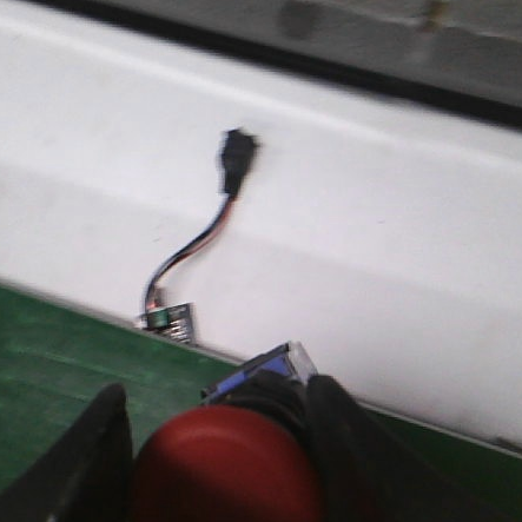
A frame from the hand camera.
[request] What is the true length of the small black connector seen at (240, 146), not its size in pixels? Tell me briefly.
[reply] About 37 millimeters, I think.
[request] How wide does the small black connector seen at (240, 146) measure? Tell me briefly.
[reply] My estimate is 18 millimeters.
[request] Tell me the distance from the viewpoint to the small black connector seen at (240, 146). Tell me briefly.
[reply] Roughly 351 millimeters from the viewpoint.
